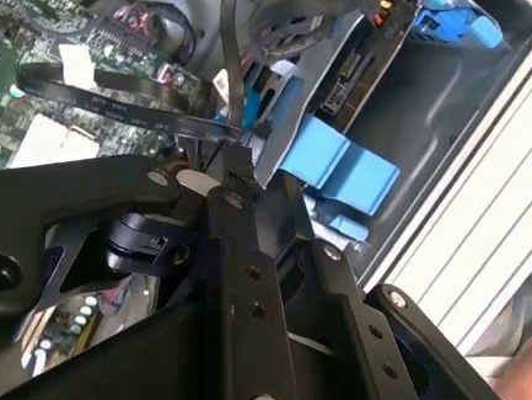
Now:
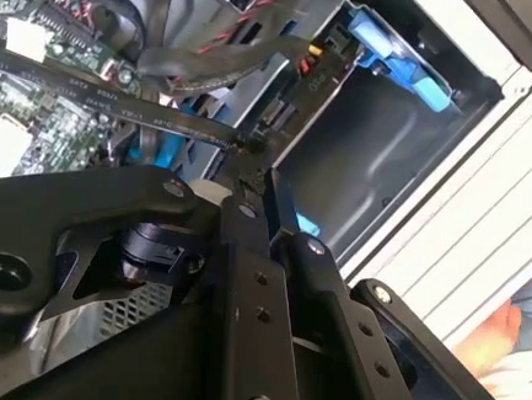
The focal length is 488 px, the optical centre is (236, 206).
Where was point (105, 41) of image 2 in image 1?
[158, 48]
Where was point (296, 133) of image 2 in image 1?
[372, 83]
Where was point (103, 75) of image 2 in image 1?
[160, 79]
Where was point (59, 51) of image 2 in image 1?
[120, 61]
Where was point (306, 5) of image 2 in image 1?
out of view
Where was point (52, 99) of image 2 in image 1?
hidden
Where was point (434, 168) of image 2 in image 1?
[496, 97]
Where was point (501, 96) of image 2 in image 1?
out of view
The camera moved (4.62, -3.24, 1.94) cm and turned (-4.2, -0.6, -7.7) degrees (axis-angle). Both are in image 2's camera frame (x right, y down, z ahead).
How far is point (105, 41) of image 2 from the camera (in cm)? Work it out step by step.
Same point in image 1: (158, 48)
Lens distortion: small
Without the rotation = (158, 48) rotated by (4.2, 0.6, 7.7) degrees = (186, -1)
Disparity in x = 186 − 105 = 81 px
Pixels from centre = 186 − 236 = -50 px
Depth = (focal length × move right − pixels from centre × move ahead) ÷ disparity = (488 × 4.62 − (-50) × 1.94) ÷ 81 = (2254.56 − (-97)) ÷ 81 = 2351.56 ÷ 81 = 29.0 cm
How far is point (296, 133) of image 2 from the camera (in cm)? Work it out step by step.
Same point in image 1: (372, 83)
Lens distortion: small
Without the rotation = (372, 83) rotated by (4.2, 0.6, 7.7) degrees = (398, 64)
Disparity in x = 398 − 296 = 102 px
Pixels from centre = 398 − 236 = 162 px
Depth = (focal length × move right − pixels from centre × move ahead) ÷ disparity = (488 × 4.62 − 162 × 1.94) ÷ 102 = (2254.56 − 314.28) ÷ 102 = 1940.28 ÷ 102 = 19.0 cm
